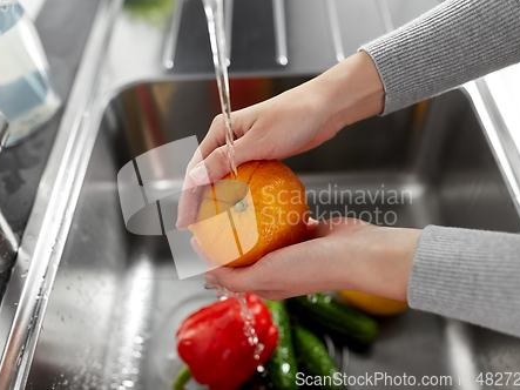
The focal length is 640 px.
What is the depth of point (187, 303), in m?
0.61
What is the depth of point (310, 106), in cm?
48.7
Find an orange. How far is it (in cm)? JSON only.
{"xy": [251, 214], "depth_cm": 43.3}
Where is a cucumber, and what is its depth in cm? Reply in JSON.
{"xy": [333, 317], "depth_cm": 58.3}
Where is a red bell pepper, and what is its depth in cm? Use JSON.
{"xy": [225, 342], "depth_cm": 54.8}
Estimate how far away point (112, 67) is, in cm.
64.7
